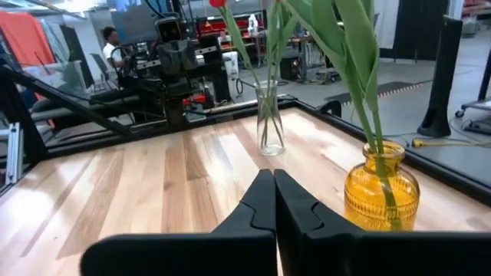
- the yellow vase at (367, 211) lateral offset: Right: 0.09 metres
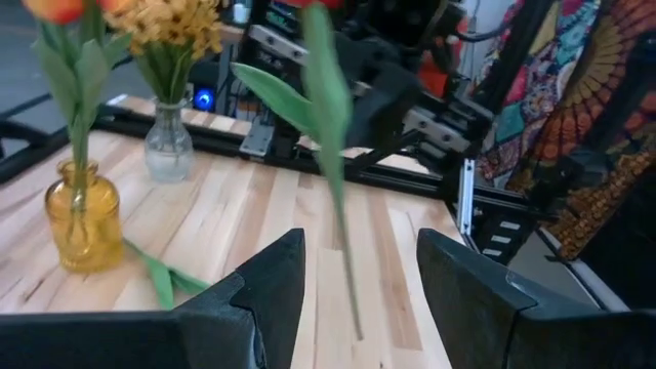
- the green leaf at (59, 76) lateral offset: Left: 0.21 metres
